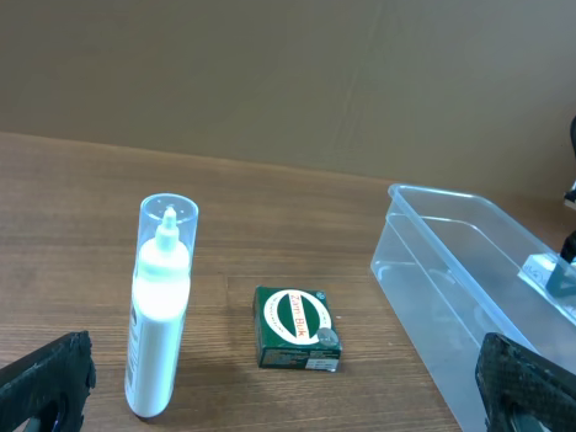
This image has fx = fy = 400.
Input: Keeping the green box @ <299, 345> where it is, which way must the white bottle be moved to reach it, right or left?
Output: Right
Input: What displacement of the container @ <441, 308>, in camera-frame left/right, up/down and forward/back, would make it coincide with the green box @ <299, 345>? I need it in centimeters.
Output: Left by 11.6 cm, down by 2.1 cm and back by 2.5 cm
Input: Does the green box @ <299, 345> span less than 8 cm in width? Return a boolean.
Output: True
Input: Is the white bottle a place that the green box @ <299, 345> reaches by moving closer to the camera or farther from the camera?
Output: Closer
